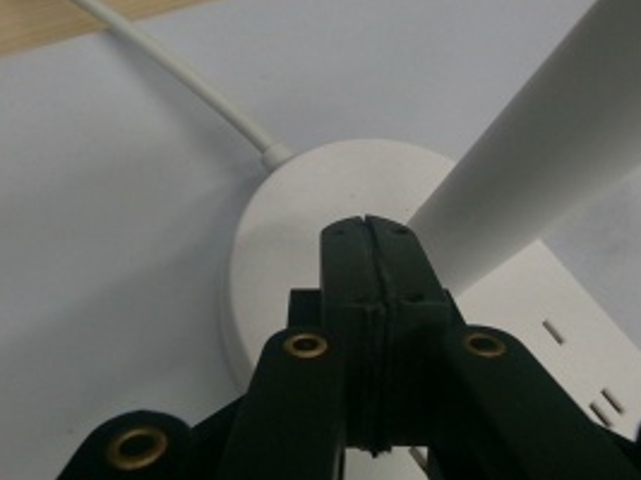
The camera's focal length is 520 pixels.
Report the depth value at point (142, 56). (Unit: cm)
Approximately 20 cm.
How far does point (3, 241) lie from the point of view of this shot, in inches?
Approximately 6 in.
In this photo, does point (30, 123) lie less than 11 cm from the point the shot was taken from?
No.
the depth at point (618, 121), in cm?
Approximately 7 cm.
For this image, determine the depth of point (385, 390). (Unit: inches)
Approximately 3 in.
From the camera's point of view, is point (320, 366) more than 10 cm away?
No.
